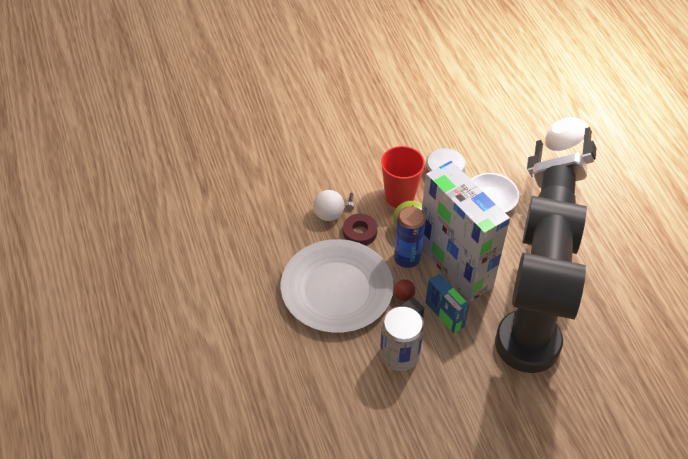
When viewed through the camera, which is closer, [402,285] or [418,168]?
[402,285]

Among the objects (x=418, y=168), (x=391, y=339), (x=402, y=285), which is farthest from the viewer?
(x=418, y=168)

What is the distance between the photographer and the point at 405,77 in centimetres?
220.6

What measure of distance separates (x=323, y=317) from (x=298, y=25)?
85.0cm

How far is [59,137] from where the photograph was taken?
207.6 centimetres

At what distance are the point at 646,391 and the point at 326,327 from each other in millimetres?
590

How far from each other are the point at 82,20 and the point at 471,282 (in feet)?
3.931

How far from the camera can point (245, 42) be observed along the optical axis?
2273 mm

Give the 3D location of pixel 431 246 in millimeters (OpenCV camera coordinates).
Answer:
(171, 33, 1851)

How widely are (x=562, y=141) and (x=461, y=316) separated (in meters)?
0.444

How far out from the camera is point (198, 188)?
1.991 m

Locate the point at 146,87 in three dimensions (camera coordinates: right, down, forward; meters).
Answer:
(-0.453, -0.325, 2.174)

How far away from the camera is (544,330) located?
1.657m

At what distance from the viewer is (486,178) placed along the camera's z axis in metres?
1.994

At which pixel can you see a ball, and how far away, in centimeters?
(404, 290), 179.3 centimeters

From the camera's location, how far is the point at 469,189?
1.711 m

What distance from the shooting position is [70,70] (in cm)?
220.6
